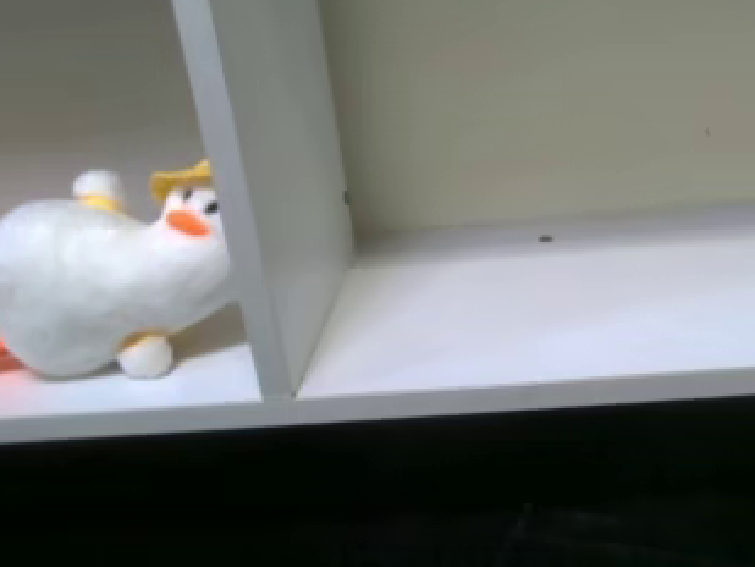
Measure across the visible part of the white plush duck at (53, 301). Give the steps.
Real span ~ 7.6 cm
Edge pixels: (45, 200), (60, 375)
Apparent span = sqrt((60 - 45)**2 + (375 - 200)**2) = 176 px
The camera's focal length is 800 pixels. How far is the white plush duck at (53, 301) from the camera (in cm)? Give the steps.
Distance from the camera = focal length * real span / apparent span = 800 * 7.6 / 176 = 34.5 cm
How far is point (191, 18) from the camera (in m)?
0.272
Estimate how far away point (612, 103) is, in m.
0.448
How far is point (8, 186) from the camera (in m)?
0.463
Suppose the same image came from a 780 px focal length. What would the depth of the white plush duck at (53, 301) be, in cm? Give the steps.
Distance from the camera = focal length * real span / apparent span = 780 * 7.6 / 176 = 33.7 cm
